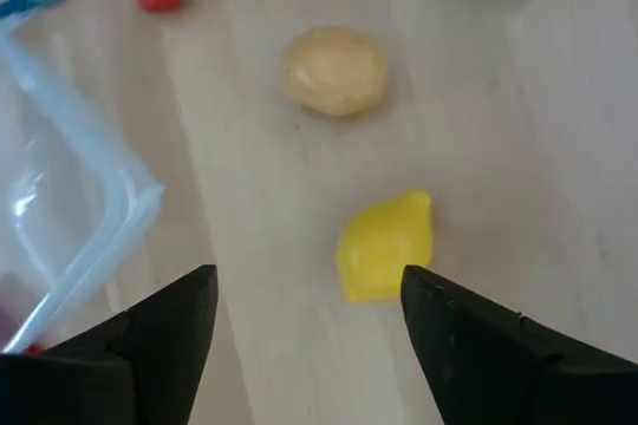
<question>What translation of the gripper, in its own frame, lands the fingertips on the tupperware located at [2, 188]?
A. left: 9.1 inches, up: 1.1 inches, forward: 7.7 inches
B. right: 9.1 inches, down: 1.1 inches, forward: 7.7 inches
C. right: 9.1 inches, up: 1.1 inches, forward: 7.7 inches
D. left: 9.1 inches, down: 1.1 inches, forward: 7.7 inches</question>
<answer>D</answer>
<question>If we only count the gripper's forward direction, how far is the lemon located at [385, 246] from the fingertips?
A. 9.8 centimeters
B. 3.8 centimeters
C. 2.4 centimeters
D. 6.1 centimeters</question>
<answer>D</answer>
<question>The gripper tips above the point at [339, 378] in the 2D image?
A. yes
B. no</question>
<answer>A</answer>
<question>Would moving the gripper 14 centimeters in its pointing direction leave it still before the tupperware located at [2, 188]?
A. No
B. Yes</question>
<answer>B</answer>
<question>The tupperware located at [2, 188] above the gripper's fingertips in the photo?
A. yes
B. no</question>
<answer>A</answer>
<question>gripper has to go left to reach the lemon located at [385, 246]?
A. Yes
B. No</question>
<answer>B</answer>
